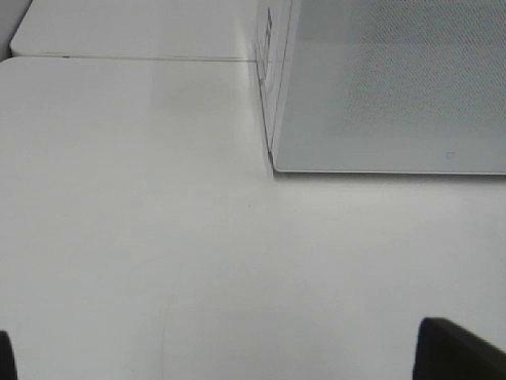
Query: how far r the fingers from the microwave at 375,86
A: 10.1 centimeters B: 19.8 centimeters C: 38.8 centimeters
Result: C
